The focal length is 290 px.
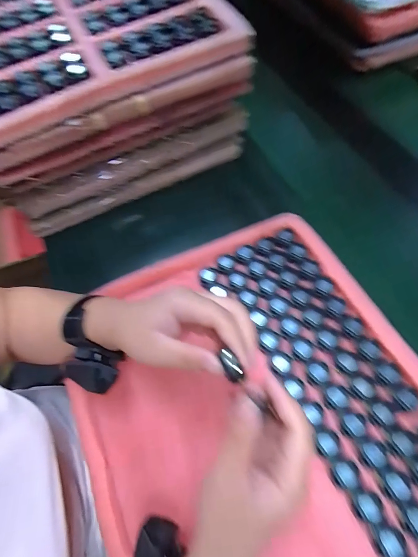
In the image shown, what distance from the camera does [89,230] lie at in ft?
1.781

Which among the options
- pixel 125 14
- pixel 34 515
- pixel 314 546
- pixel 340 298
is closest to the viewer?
pixel 34 515

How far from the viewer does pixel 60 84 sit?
36.6cm

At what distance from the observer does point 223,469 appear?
7.30 inches

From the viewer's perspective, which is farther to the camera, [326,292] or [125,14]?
[125,14]

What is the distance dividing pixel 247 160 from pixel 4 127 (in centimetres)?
37.2

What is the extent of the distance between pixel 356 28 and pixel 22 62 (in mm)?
605

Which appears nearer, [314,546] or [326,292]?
[314,546]

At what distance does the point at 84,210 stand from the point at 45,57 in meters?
0.200

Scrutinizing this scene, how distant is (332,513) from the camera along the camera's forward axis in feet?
0.901

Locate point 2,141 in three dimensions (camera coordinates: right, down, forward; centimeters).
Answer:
(-24.2, -15.8, 34.7)

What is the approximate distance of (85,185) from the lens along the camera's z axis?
0.455m

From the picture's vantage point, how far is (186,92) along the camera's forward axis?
0.394 meters

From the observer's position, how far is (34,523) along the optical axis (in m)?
0.230

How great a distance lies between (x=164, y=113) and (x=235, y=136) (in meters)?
0.149

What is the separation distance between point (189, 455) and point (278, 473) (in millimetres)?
165

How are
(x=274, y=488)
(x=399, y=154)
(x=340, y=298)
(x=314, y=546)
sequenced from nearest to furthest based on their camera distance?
(x=274, y=488) → (x=314, y=546) → (x=340, y=298) → (x=399, y=154)

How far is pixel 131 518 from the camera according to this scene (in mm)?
281

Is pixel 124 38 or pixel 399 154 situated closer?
pixel 124 38

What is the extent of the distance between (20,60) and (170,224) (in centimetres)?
30.6

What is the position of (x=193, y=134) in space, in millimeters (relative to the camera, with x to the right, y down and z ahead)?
(-25, -221, 471)

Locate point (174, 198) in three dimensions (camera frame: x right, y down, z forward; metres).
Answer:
(-0.064, -0.142, 0.543)

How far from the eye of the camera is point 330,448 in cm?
29.5
